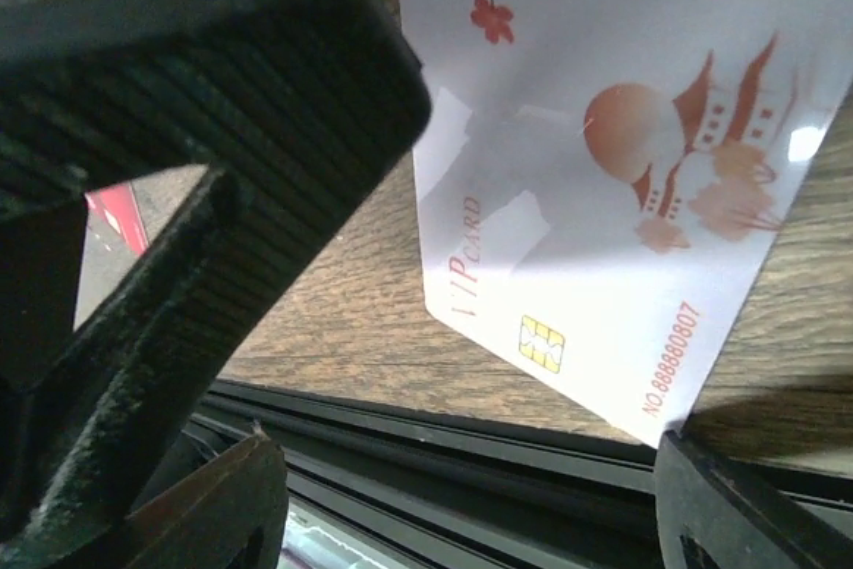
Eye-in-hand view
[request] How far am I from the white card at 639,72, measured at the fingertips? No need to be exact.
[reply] ~7 cm
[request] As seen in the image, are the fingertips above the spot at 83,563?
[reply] yes
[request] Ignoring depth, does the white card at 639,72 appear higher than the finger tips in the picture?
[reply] yes
